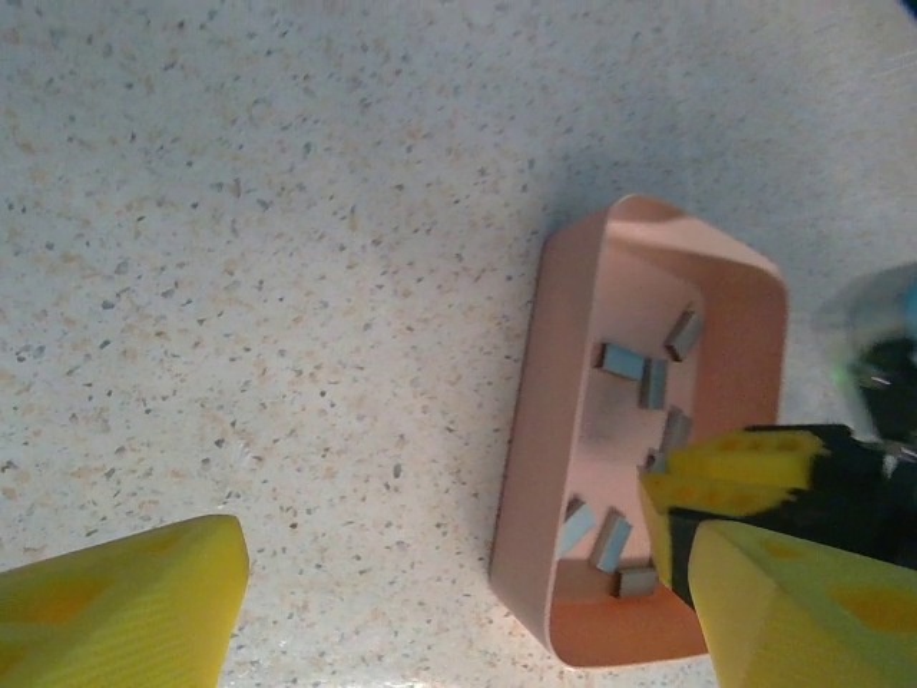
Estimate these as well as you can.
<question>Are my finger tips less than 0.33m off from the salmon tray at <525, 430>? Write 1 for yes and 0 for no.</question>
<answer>1</answer>
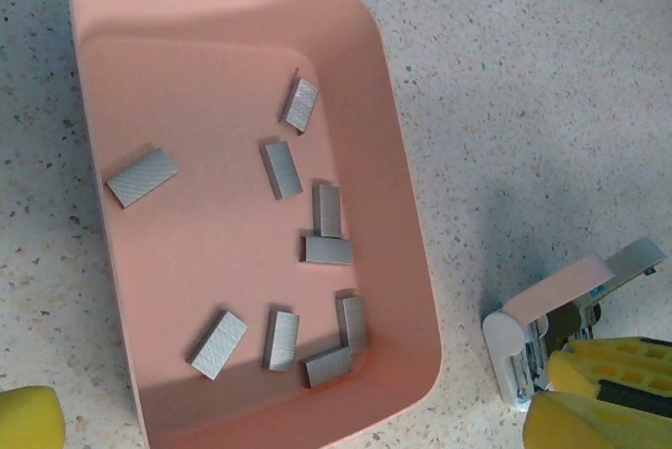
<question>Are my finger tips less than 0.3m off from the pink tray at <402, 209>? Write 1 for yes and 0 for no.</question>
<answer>1</answer>
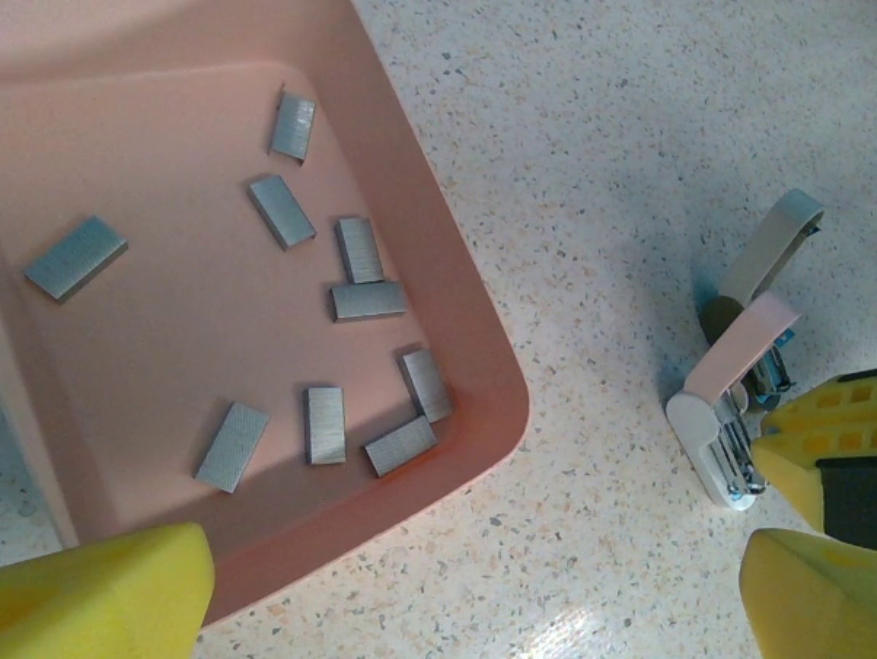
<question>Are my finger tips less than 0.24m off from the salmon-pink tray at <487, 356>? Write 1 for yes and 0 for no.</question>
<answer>1</answer>
